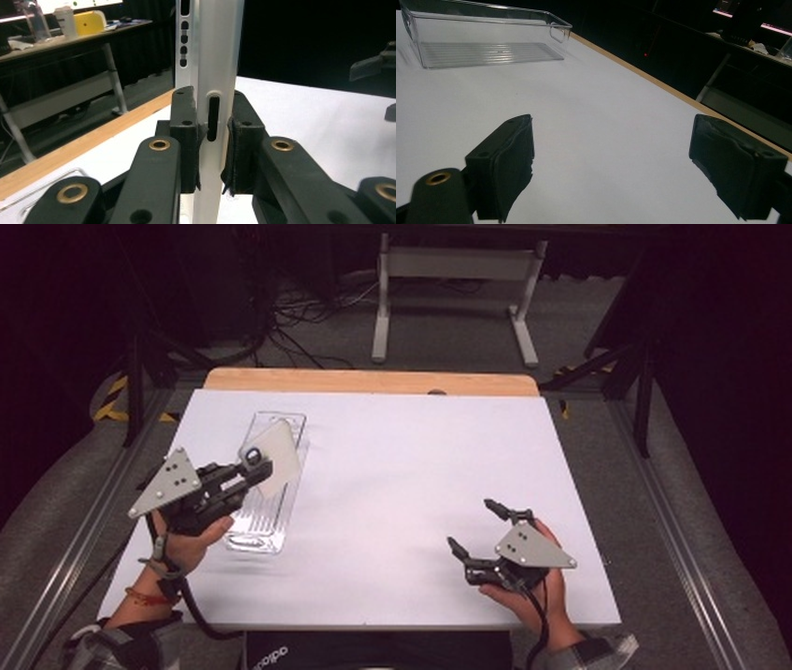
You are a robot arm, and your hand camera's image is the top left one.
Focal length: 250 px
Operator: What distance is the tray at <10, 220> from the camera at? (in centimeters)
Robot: About 32.4 centimeters from the camera.
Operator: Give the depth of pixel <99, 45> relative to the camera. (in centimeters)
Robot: It's about 121.2 centimeters away.
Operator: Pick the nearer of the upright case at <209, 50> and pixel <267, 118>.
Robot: The upright case at <209, 50>, by the look of it.
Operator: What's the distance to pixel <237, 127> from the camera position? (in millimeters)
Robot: About 81 millimeters from the camera.
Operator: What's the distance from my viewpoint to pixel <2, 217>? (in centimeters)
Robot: About 32.8 centimeters.
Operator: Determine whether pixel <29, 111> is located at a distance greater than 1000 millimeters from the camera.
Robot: Yep.
